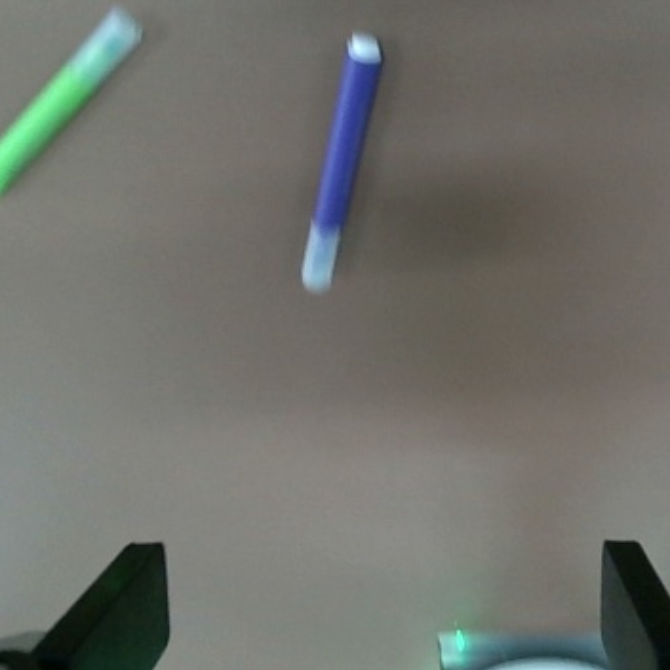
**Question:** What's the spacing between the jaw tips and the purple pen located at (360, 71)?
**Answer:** 23.1 centimeters

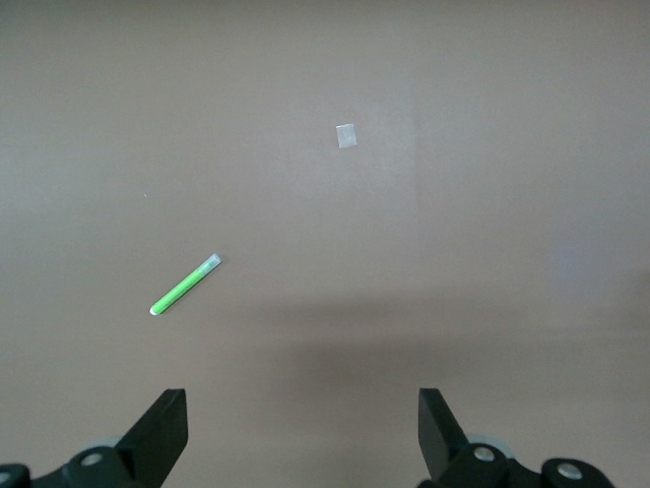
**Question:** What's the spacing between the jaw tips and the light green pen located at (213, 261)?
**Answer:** 43.4 centimeters

